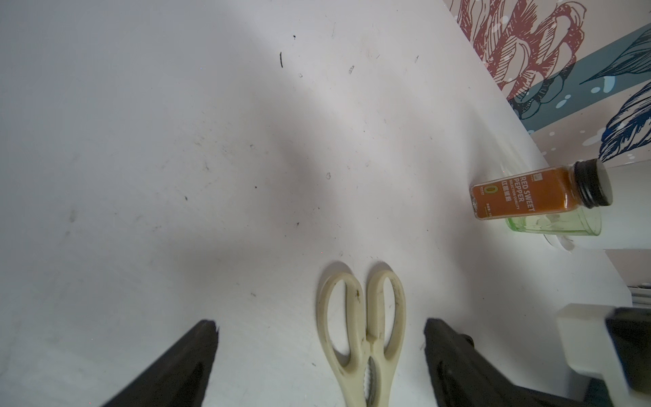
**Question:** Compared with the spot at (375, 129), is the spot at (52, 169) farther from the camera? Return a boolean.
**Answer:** false

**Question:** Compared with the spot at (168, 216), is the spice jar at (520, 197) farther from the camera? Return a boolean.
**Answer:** true

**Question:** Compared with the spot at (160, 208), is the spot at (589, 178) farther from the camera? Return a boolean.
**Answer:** true

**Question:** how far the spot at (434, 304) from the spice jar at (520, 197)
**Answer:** 14.5 centimeters

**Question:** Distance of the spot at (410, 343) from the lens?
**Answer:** 20.5 centimeters

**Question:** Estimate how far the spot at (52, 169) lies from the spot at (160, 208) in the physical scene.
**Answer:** 4.8 centimeters

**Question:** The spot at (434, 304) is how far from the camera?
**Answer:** 22.8 centimeters

